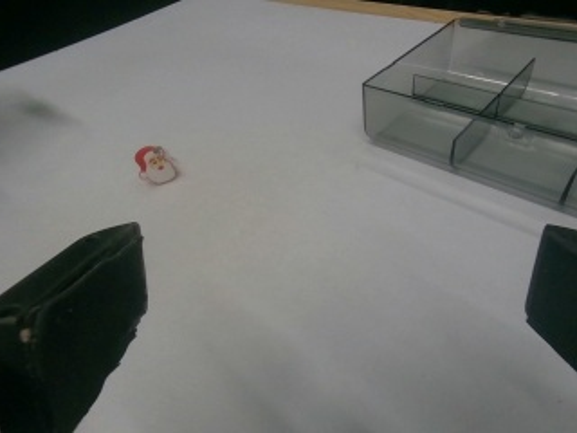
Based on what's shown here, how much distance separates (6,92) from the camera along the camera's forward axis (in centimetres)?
42.3

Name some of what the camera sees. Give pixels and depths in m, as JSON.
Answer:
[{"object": "box", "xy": [536, 109], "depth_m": 0.258}, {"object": "Santa charm", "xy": [155, 166], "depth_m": 0.259}]

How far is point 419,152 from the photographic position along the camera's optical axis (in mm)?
241

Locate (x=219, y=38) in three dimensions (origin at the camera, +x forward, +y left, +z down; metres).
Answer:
(0.459, 0.081, -0.208)

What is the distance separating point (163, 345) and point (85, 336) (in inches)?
5.01

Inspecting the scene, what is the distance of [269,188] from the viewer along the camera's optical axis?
0.819 ft

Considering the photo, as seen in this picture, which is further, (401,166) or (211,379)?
(401,166)

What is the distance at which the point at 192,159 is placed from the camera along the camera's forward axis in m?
0.285

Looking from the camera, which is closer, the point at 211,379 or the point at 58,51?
the point at 211,379

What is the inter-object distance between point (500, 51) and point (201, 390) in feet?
0.973

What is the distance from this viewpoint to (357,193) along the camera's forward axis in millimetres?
234

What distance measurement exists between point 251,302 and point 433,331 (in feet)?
0.273

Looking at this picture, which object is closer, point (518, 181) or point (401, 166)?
point (518, 181)

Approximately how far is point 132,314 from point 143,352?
0.116m

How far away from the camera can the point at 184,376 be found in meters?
0.166

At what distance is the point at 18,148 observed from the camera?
1.083 feet

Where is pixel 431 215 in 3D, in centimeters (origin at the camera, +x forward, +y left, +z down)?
(21.3, -7.8, -0.1)

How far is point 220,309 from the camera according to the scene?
18.8cm
